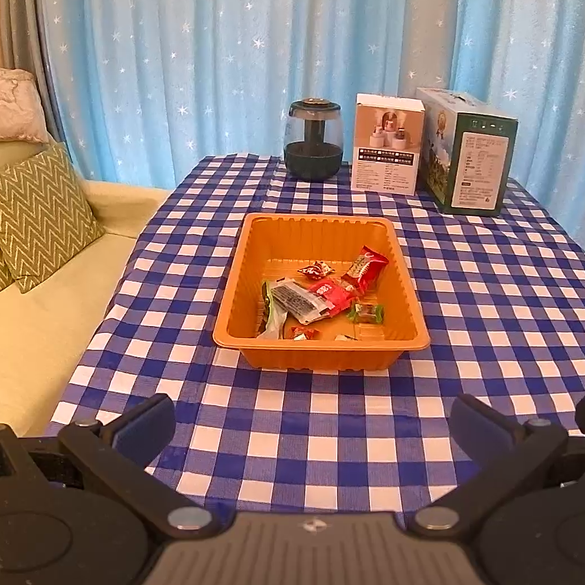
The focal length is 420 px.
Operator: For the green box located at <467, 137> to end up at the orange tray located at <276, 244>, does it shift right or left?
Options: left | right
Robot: left
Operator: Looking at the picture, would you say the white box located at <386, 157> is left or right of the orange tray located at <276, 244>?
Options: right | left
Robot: right
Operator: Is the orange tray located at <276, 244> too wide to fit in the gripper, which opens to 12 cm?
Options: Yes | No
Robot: Yes
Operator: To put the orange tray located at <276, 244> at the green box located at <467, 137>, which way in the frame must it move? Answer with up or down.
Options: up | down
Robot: up
